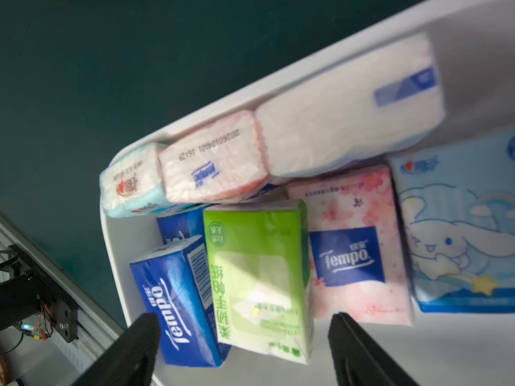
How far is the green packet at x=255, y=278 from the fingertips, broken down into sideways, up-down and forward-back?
0.6cm to the right, 0.2cm up and 2.7cm forward.
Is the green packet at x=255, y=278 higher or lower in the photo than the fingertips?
Higher.
